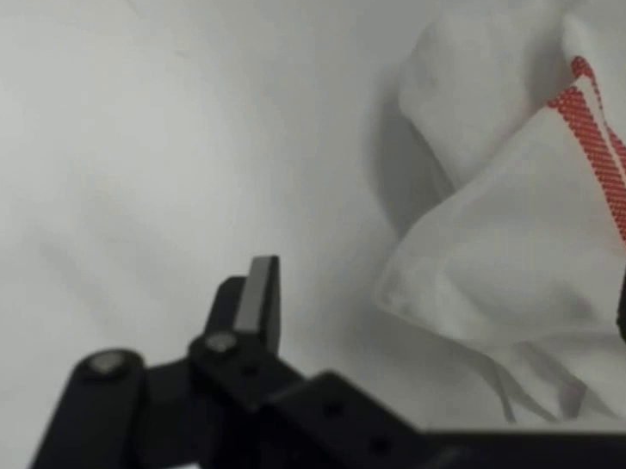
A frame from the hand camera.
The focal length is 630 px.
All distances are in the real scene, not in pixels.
1. Distance, pixel (259, 380) to pixel (170, 429)?
about 2.1 centimetres
2. I need to know if pixel (259, 380) is closer than 6 centimetres to the camera.
no
3. I'd like the distance from the camera to pixel (170, 429).
about 11.5 centimetres
4. Is the camera closer to pixel (441, 228) than to pixel (71, 199)?
yes
5. What's the distance to pixel (167, 418) from the camera position?
about 11.4 centimetres
